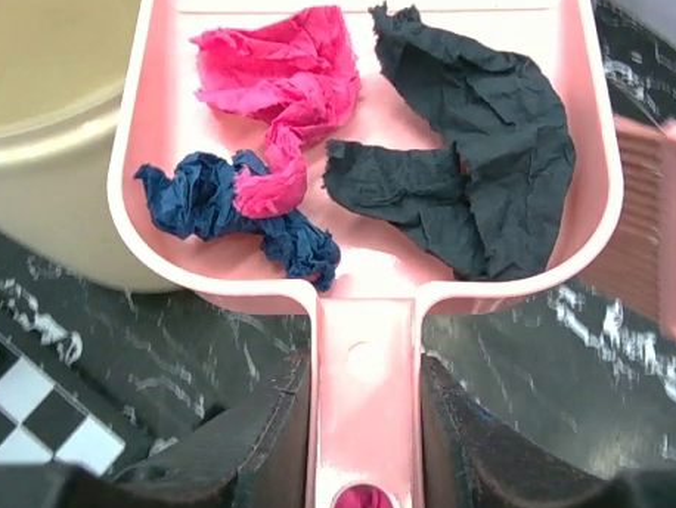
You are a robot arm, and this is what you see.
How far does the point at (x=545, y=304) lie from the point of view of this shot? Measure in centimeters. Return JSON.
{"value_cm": 45.1}
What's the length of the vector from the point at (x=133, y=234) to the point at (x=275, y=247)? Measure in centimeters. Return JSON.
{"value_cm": 4.0}
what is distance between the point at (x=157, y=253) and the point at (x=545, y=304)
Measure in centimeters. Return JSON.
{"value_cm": 36.8}
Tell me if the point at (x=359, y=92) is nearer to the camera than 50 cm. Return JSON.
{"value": true}
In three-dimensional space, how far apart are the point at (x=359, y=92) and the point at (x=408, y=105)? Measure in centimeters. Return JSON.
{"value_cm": 1.7}
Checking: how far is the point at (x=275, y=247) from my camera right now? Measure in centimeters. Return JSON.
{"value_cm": 17.1}
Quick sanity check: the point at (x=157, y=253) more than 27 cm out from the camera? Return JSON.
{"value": false}
